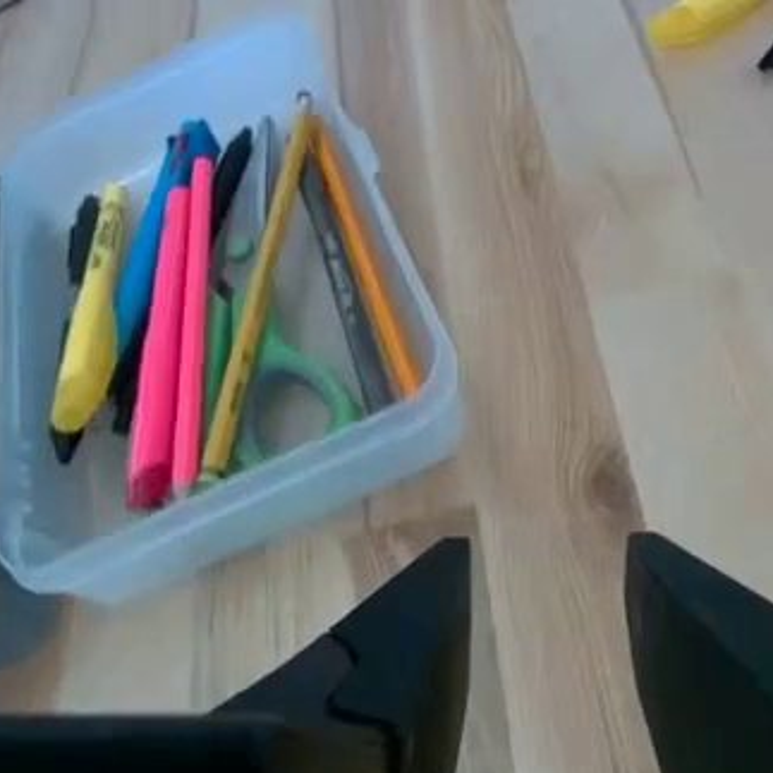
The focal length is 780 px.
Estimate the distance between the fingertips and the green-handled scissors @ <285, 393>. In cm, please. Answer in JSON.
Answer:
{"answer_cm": 15.5}
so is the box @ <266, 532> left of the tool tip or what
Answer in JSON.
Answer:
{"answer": true}
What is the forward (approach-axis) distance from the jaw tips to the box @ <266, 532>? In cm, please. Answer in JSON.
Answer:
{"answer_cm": 9.7}
